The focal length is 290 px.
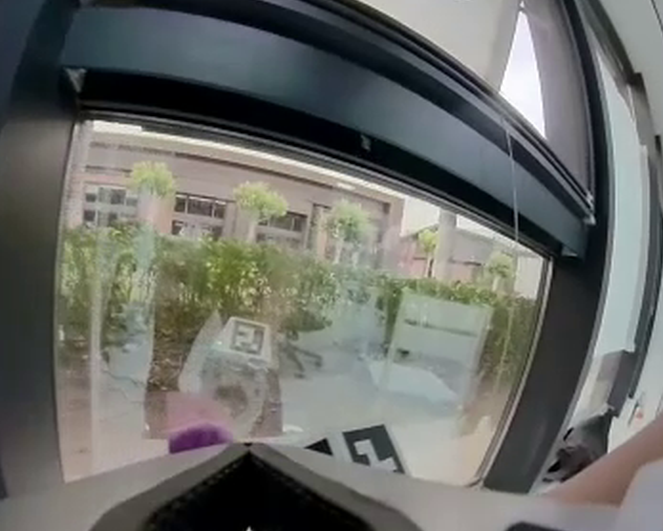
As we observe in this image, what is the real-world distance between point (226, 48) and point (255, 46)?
0.071 feet

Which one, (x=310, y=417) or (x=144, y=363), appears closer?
(x=144, y=363)

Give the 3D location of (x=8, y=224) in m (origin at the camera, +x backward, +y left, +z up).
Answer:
(-0.099, 0.177, 0.032)

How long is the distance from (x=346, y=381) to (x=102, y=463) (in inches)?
12.91

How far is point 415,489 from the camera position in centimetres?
6.7

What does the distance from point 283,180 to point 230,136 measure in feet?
0.25

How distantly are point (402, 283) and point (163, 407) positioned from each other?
340mm

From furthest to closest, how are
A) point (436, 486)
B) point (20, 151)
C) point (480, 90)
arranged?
point (480, 90)
point (20, 151)
point (436, 486)

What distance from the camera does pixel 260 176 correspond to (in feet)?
0.96

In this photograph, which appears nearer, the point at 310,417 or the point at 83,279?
the point at 83,279

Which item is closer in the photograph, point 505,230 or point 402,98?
point 402,98

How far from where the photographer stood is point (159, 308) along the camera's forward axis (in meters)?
0.25

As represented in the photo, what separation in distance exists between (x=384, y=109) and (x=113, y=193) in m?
0.26

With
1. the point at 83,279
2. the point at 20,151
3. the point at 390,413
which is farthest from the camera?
the point at 390,413

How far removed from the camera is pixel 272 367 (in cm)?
31.7

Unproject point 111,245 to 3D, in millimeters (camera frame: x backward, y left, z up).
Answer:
(-225, 206, 26)

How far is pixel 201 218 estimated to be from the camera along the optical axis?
0.27 meters

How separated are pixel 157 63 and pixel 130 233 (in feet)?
0.51

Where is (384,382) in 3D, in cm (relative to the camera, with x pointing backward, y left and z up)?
(-40.9, -8.3, -16.8)

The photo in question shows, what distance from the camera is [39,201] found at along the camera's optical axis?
0.13 m

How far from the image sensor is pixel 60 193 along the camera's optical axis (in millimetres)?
165

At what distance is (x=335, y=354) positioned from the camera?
361 millimetres

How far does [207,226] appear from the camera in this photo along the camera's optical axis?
0.892 ft
